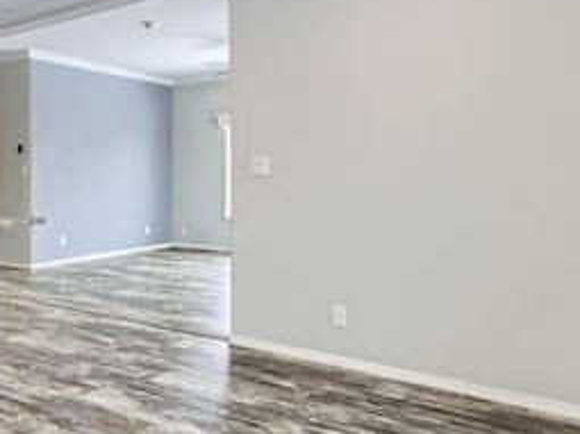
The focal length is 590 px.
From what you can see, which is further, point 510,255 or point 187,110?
point 187,110

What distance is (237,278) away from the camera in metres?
4.08

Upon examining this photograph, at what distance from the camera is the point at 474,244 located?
341 centimetres

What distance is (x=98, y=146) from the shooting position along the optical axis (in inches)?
317

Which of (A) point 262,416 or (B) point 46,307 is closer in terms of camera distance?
(A) point 262,416

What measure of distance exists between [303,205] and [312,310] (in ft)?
2.15

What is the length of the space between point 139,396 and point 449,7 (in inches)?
105

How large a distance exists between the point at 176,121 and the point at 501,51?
697cm

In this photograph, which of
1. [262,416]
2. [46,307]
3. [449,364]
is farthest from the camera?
[46,307]

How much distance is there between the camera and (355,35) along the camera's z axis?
3.61 meters

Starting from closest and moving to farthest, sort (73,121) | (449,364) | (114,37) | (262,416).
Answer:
(262,416) → (449,364) → (114,37) → (73,121)

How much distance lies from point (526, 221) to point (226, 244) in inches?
248

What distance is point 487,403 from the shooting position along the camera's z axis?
11.1 ft

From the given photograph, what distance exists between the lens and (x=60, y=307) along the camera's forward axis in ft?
16.4

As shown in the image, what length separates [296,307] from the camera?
3.90m

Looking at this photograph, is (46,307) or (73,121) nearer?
(46,307)

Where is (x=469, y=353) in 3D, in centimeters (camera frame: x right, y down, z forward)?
(89, 71, 346)

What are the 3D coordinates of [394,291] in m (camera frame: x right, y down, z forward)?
(0.54, 0.41, 3.60)

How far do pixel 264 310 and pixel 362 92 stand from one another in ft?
5.03

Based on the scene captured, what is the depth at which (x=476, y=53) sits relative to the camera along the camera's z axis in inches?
132

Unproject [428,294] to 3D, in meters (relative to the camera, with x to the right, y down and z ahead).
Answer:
(0.71, 0.41, 3.52)

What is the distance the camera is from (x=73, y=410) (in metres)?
2.85

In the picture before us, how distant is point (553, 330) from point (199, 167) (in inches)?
270
